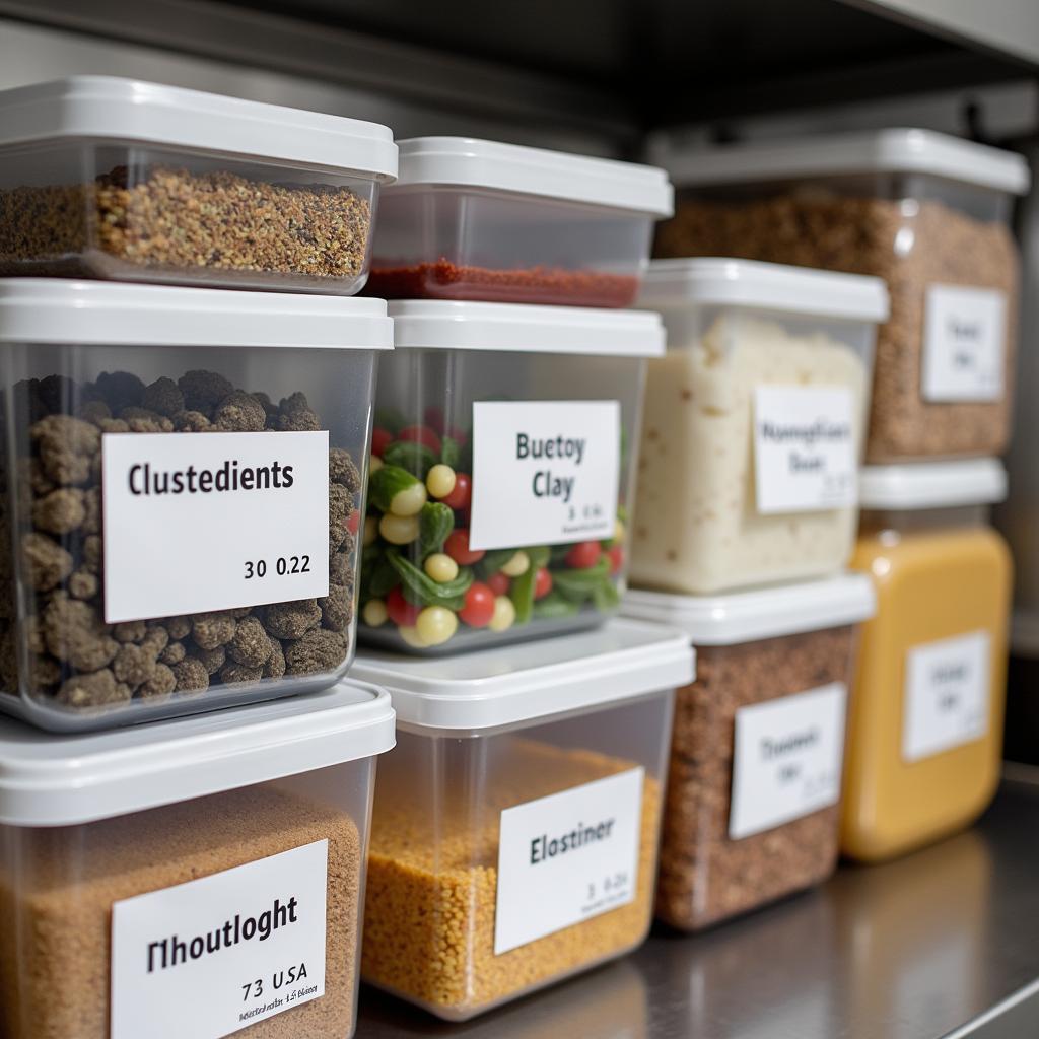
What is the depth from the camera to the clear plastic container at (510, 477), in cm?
82.8
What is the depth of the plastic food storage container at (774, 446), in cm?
98.9
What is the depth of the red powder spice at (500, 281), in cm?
83.6
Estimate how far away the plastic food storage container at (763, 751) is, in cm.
100.1
